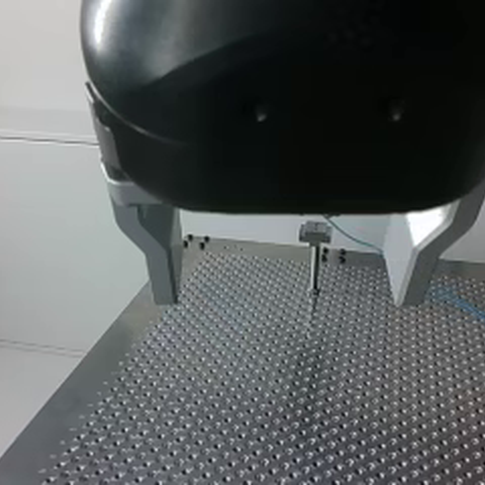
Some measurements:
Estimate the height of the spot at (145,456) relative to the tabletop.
0.0 centimetres
